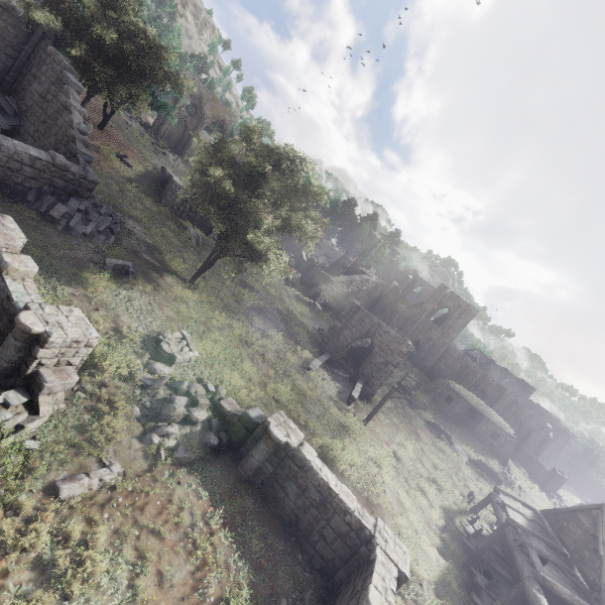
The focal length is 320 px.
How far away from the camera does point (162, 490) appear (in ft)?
27.5

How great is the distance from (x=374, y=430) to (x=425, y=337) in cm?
2483

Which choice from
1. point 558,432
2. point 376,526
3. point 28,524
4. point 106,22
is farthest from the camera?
point 558,432

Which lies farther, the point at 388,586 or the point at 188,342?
the point at 188,342

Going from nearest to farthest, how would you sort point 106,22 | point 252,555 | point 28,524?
point 28,524 < point 252,555 < point 106,22

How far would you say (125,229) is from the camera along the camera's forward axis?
734 inches

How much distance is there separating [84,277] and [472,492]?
28.3 m

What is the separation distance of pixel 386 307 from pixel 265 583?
3919 centimetres

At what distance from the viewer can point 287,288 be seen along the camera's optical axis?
1352 inches

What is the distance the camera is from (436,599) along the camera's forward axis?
11553 mm

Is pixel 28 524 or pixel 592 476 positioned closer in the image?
pixel 28 524

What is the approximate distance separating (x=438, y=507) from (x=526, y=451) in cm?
2851

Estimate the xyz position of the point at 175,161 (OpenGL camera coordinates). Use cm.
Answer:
(-1582, 1757, -3969)

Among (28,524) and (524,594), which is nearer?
(28,524)

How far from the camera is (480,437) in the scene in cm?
3337

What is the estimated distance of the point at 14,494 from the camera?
6097 mm

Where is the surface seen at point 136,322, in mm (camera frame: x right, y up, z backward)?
(-6751, -830, -12956)

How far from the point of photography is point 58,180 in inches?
580

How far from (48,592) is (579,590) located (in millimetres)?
19370

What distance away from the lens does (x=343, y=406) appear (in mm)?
19707

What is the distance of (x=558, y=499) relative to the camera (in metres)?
42.8

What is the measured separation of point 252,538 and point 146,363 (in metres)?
6.68

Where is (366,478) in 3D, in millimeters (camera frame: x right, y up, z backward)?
(2951, -8097, -14522)
